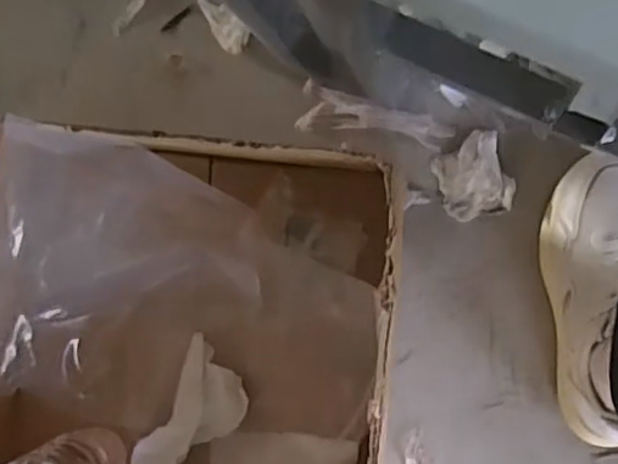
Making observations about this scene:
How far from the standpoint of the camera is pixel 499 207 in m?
0.622

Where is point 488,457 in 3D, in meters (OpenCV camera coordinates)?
(0.168, 0.212, 0.640)

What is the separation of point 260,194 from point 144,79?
0.161 m

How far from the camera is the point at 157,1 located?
0.677 m

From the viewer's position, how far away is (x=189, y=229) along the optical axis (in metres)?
0.617

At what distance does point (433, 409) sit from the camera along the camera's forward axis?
647 millimetres

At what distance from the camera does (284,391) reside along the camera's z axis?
65.1 centimetres

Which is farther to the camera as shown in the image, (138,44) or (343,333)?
(138,44)

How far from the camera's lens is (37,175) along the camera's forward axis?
60.2 cm

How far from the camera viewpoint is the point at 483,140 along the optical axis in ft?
2.052

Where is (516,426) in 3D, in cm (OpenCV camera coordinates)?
(19.3, 18.2, 63.5)

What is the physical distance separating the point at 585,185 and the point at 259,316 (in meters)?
0.310

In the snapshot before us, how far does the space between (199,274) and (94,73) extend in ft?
0.738

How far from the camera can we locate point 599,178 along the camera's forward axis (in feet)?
1.898

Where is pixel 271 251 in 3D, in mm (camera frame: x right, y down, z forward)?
(-33, 17, 615)

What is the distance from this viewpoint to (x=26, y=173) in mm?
599

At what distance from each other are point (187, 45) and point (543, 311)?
1.380 ft

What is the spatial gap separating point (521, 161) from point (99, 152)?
1.205 feet

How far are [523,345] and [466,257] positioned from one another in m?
0.098
